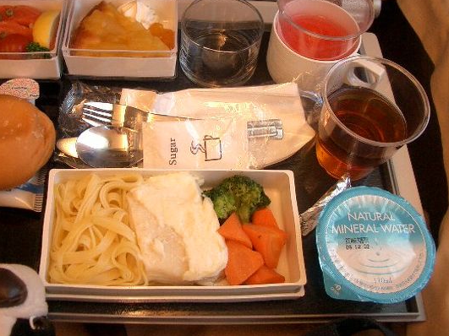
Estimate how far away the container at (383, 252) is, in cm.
38.5
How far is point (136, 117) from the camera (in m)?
0.455
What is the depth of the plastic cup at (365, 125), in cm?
43.1
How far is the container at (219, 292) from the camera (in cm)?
40.5
